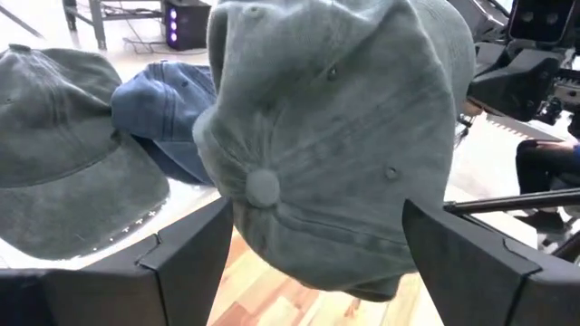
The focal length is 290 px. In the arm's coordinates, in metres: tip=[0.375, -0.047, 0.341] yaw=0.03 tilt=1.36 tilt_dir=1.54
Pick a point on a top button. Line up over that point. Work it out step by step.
Top button: at (27, 48)
Where the gripper would land: (301, 256)
Gap right in the picture: about -0.263 m
Gap up in the picture: about 0.216 m
Picture right, in the arm's axes = (cos(yaw), sin(yaw)) = (cos(0.03), sin(0.03)) = (1.000, 0.030)
Picture up, in the arm's axes = (-sin(yaw), cos(yaw)) = (-0.030, 1.000)
Move = gap right * picture right + gap up * picture up = -0.263 * (1.000, 0.030) + 0.216 * (-0.030, 1.000) = (-0.269, 0.208) m
New position = tip + move = (0.375, -0.047) + (-0.269, 0.208) = (0.106, 0.161) m
Distance to move = sqrt((-0.269)^2 + 0.208^2) = 0.340 m
Lined up to begin with (within 0.02 m)? 0.340 >= 0.02, so no
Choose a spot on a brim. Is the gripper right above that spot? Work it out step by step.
Brim: at (65, 215)
Where the gripper would land: (301, 256)
Gap right in the picture: about -0.173 m
Gap up in the picture: about 0.107 m
Picture right, in the arm's axes = (cos(yaw), sin(yaw)) = (cos(0.03), sin(0.03)) = (1.000, 0.030)
Picture up, in the arm's axes = (-sin(yaw), cos(yaw)) = (-0.030, 1.000)
Move = gap right * picture right + gap up * picture up = -0.173 * (1.000, 0.030) + 0.107 * (-0.030, 1.000) = (-0.176, 0.102) m
New position = tip + move = (0.375, -0.047) + (-0.176, 0.102) = (0.199, 0.055) m
Distance to move = sqrt((-0.176)^2 + 0.102^2) = 0.203 m
Lined up (within 0.02 m)? 0.203 >= 0.02, so no
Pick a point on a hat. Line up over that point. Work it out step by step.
Hat: at (83, 182)
Where the gripper would land: (301, 256)
Gap right in the picture: about -0.168 m
Gap up in the picture: about 0.130 m
Picture right, in the arm's axes = (cos(yaw), sin(yaw)) = (cos(0.03), sin(0.03)) = (1.000, 0.030)
Picture up, in the arm's axes = (-sin(yaw), cos(yaw)) = (-0.030, 1.000)
Move = gap right * picture right + gap up * picture up = -0.168 * (1.000, 0.030) + 0.130 * (-0.030, 1.000) = (-0.172, 0.125) m
New position = tip + move = (0.375, -0.047) + (-0.172, 0.125) = (0.203, 0.078) m
Distance to move = sqrt((-0.172)^2 + 0.125^2) = 0.213 m
Lined up to begin with (within 0.02 m)? 0.213 >= 0.02, so no
